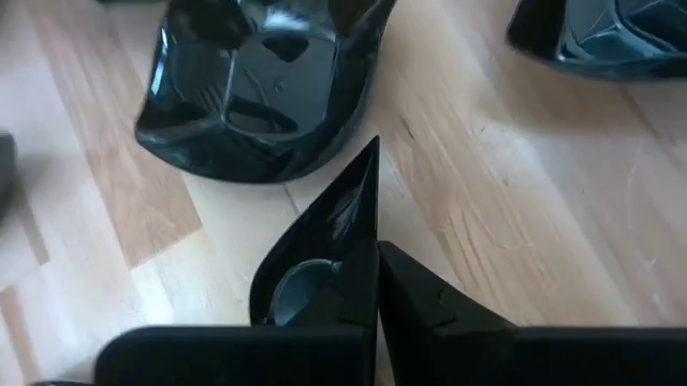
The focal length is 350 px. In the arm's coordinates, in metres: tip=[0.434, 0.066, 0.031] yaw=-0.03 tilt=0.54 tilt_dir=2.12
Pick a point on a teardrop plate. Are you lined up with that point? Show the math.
Teardrop plate: pixel (334, 229)
Where the gripper would land: (391, 248)
Error right in the image ≈ -0.017 m
Error up in the image ≈ 0.006 m
Image right, in the arm's axes = (cos(yaw), sin(yaw)) = (cos(-0.03), sin(-0.03)) = (1.000, -0.030)
Image up, in the arm's axes = (-sin(yaw), cos(yaw)) = (0.030, 1.000)
Move = error right * image right + error up * image up = -0.017 * (1.000, -0.030) + 0.006 * (0.030, 1.000) = (-0.017, 0.007) m
Goal = tip + move = (0.434, 0.066) + (-0.017, 0.007) = (0.417, 0.073) m
Length of the move = sqrt((-0.017)^2 + 0.007^2) = 0.018 m
Lined up (within 0.02 m)? 0.018 < 0.02, so yes
